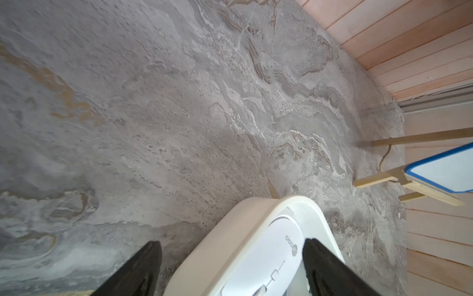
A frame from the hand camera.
- sideways alignment to the white mouse @ (279, 251): right: 44 mm
- Camera frame vertical offset sign from the gripper axis for the white mouse @ (279, 251): down
- forward distance from the fingertips along the gripper's axis to the white mouse @ (279, 251): 38 mm
